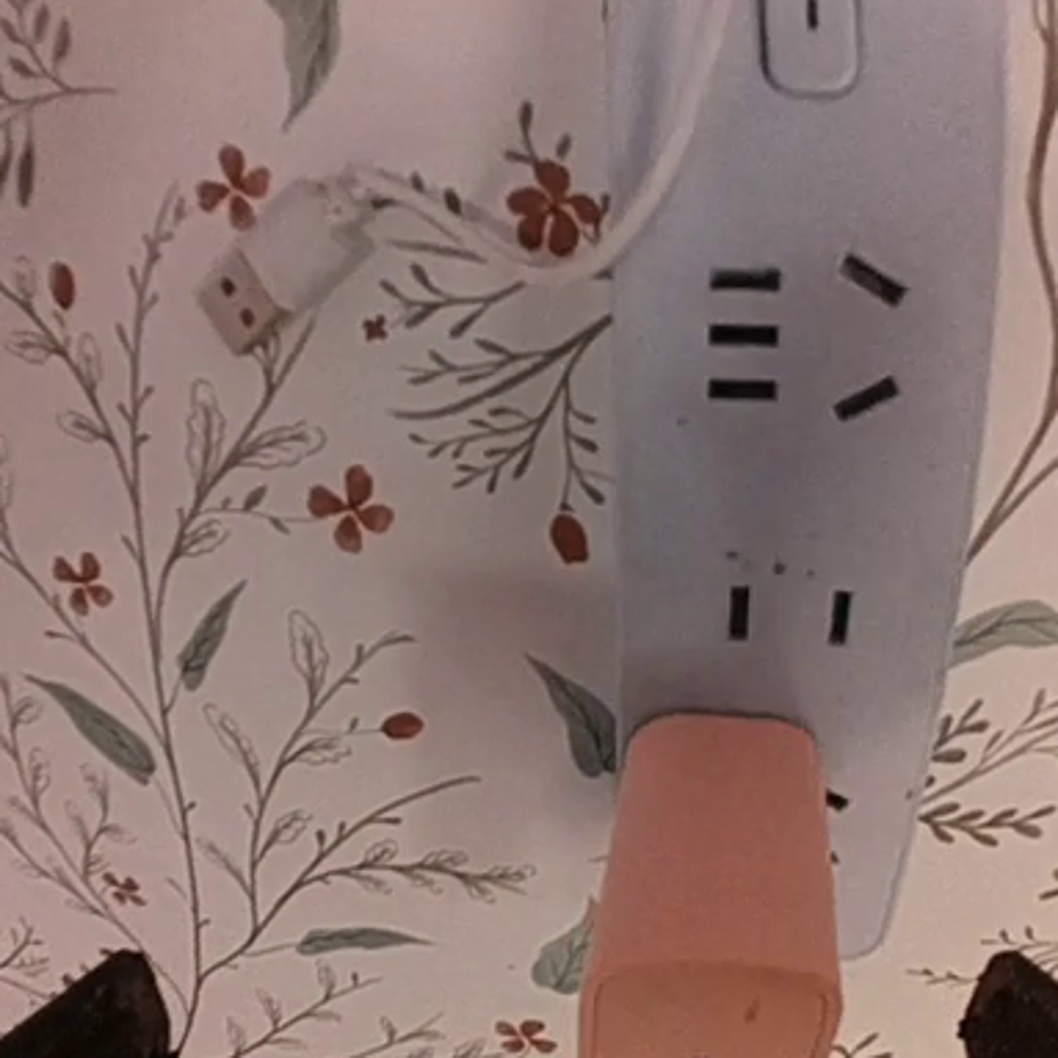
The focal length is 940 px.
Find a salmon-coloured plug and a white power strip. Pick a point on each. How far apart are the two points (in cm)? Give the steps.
Salmon-coloured plug: pixel (711, 1015), depth ≈ 8.7 cm
White power strip: pixel (808, 288), depth ≈ 9.9 cm
Difference across the image ≈ 7.7 cm
Depth difference = 9.9 − 8.7 = 1.2 cm
Distance = √(difference across the image² + depth difference²) = √(7.7² + 1.2²) = 7.8 cm
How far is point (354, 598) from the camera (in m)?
0.158
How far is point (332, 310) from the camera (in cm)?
13.8
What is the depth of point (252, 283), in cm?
13.2
